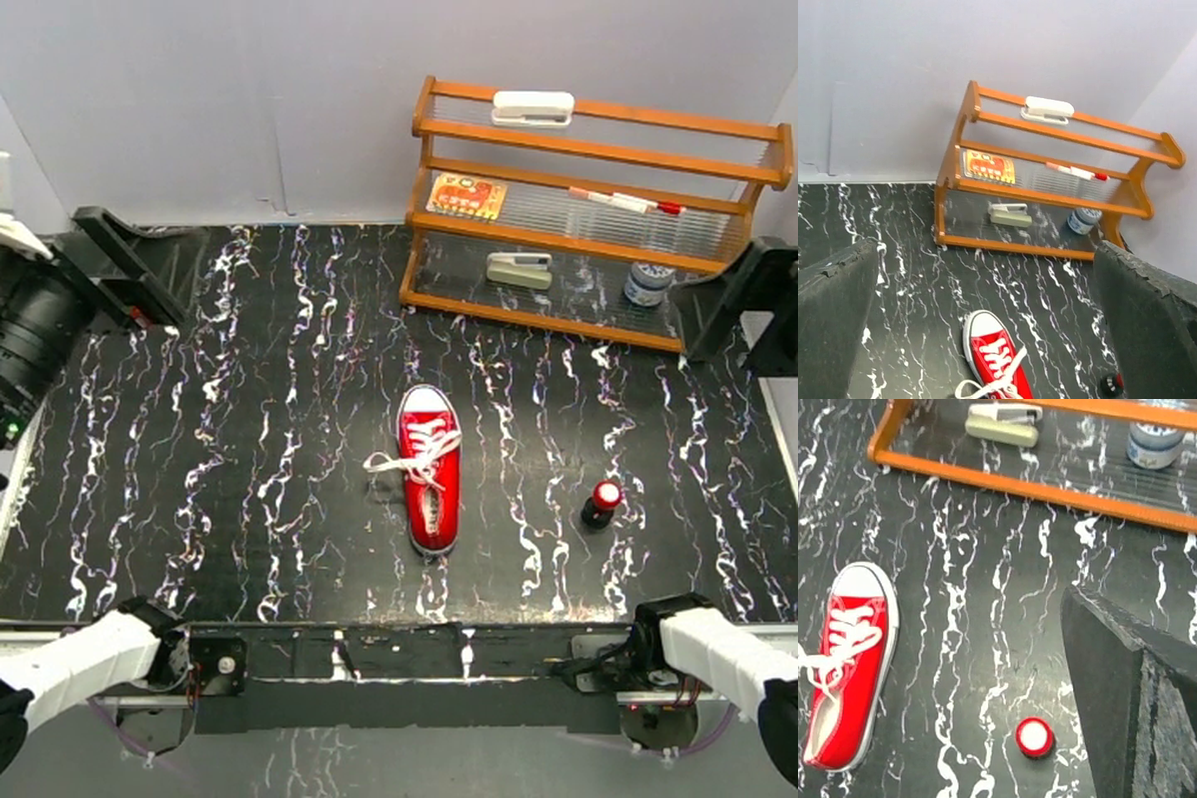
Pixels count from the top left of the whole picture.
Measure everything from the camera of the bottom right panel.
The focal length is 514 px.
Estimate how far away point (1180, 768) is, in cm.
7.7
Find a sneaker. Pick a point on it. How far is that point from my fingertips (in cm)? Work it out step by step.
Where the fingertips would meet: at (914, 596), depth ≈ 14.9 cm
Sneaker: at (848, 677), depth ≈ 59.0 cm
Ahead = object depth − fingertip depth = 59.0 − 14.9 = 44.1 cm
Right of the fingertips ≈ -10.0 cm
Down from the fingertips ≈ 14.6 cm
Distance = √(ahead² + right² + down²) = √(44.1² + (-10.0)² + 14.6²) = 47.5 cm
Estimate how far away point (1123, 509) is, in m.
0.643
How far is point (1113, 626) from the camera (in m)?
0.105
